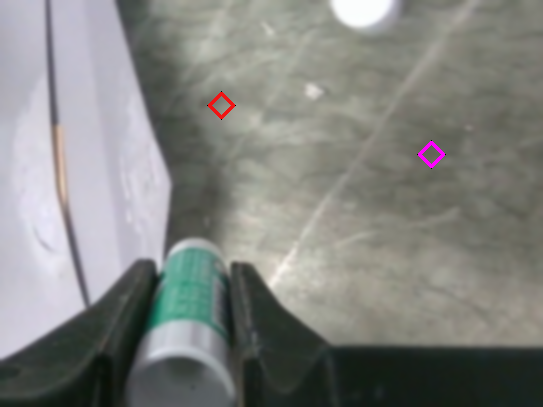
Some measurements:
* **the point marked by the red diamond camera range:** 22.0 cm
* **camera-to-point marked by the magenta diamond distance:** 19.8 cm
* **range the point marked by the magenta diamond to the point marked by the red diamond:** 8.3 cm
